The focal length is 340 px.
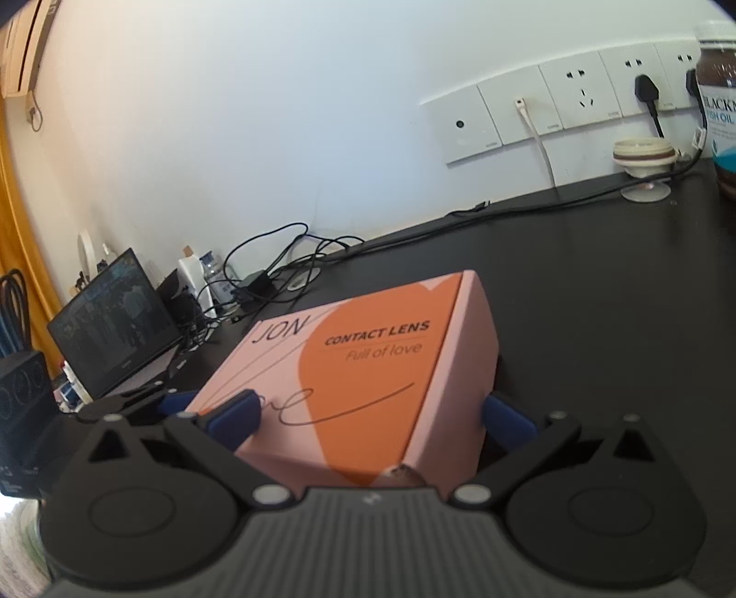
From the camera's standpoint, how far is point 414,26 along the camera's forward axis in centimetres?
31.6

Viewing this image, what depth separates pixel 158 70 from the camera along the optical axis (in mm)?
486

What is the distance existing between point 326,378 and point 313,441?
0.106 ft

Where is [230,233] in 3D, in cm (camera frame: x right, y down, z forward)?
(-30.3, -17.4, 68.1)

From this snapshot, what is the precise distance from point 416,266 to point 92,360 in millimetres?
772

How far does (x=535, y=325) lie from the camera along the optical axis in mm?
197

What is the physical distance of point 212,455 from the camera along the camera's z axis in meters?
0.068

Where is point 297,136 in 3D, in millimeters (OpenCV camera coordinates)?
(-116, -284, 485)

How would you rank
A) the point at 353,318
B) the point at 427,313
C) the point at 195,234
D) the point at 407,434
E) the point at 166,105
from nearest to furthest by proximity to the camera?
the point at 407,434 < the point at 427,313 < the point at 353,318 < the point at 166,105 < the point at 195,234

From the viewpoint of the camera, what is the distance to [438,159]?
42.2 cm

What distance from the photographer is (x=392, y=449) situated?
0.315 feet

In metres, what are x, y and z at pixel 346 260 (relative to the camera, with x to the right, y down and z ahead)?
(-0.036, -0.079, 0.502)

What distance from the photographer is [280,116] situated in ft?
1.548

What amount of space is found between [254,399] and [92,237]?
1.497 meters

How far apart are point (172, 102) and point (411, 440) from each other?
78.1 cm

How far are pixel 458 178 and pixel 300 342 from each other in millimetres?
357

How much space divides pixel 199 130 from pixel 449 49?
0.498m

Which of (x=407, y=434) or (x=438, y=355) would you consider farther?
(x=438, y=355)

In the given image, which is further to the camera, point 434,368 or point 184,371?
point 184,371

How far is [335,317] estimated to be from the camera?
17.9 centimetres

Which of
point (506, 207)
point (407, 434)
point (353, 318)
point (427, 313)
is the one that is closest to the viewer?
point (407, 434)

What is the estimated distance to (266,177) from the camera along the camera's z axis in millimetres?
556
